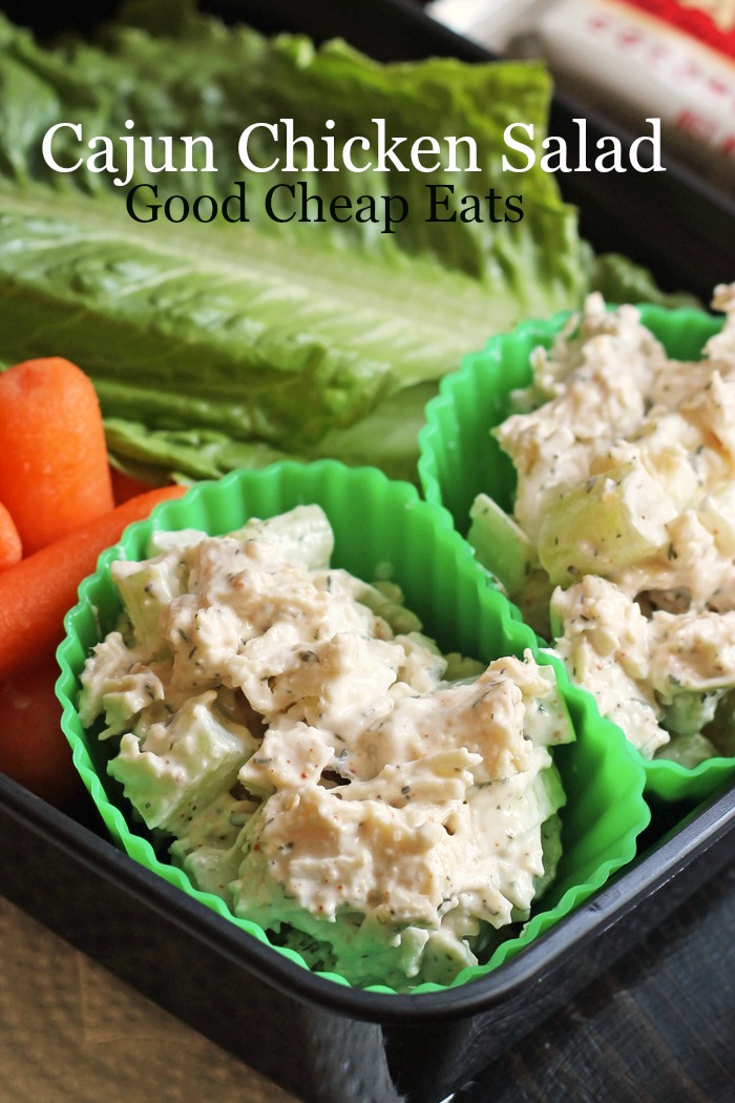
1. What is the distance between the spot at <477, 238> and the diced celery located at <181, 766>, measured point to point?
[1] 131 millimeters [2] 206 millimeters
[1] 131 millimeters
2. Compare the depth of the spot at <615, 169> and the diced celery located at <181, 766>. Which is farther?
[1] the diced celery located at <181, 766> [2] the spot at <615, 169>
[2] the spot at <615, 169>
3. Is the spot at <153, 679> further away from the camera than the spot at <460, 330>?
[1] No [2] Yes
[1] No
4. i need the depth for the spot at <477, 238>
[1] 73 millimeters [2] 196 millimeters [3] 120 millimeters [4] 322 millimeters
[4] 322 millimeters
